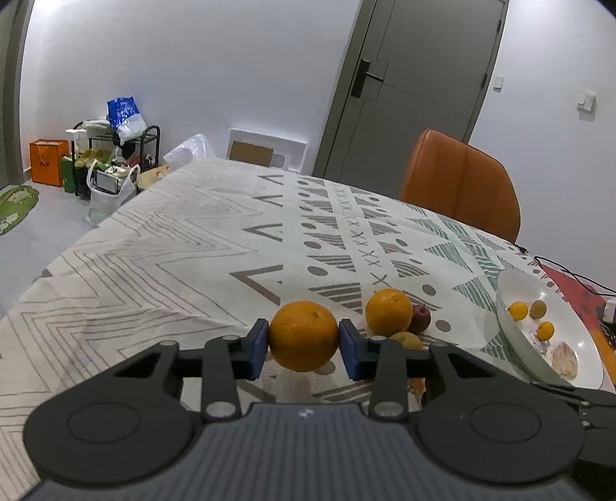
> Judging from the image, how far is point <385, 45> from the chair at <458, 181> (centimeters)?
The distance is about 106.8 cm.
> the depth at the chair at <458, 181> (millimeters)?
Approximately 740 mm.
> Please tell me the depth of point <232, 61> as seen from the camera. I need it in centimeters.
129.0 cm.
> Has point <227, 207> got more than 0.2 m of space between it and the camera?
yes
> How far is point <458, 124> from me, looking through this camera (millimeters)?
1445 mm.
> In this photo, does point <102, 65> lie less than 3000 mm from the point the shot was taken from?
yes
